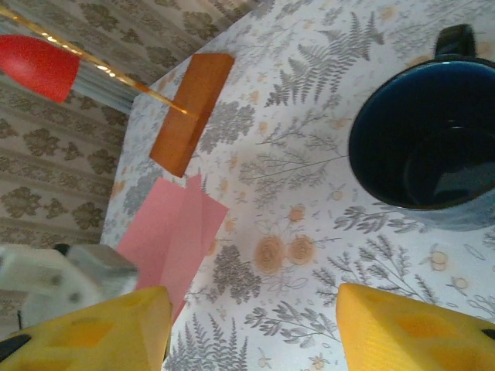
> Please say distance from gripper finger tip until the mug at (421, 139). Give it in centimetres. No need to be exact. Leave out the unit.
21
